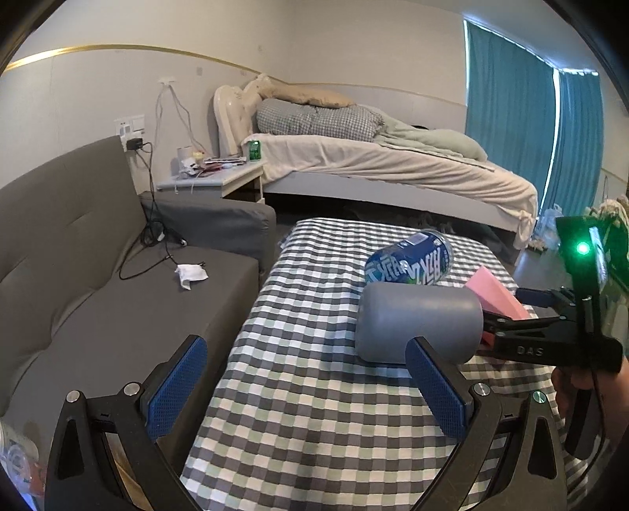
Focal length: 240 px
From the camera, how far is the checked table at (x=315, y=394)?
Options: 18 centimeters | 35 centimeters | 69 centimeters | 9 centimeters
18 centimeters
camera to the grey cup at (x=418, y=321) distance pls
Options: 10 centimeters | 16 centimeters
16 centimeters
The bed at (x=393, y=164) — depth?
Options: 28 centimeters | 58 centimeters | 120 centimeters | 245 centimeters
120 centimeters
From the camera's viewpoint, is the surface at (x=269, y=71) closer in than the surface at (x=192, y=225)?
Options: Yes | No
No
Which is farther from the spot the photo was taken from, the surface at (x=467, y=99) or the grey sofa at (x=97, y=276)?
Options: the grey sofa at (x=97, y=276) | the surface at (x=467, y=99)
the surface at (x=467, y=99)
